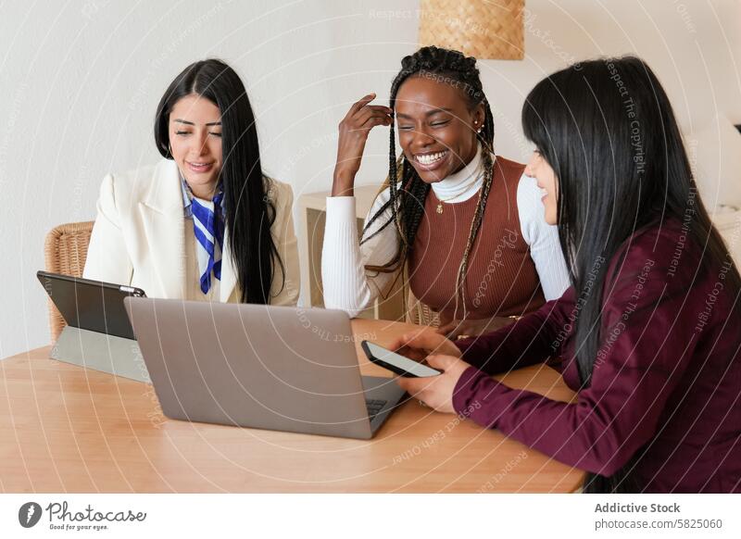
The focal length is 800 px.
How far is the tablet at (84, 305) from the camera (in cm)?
128.4
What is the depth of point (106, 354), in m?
1.34
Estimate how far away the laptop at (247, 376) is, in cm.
103.5
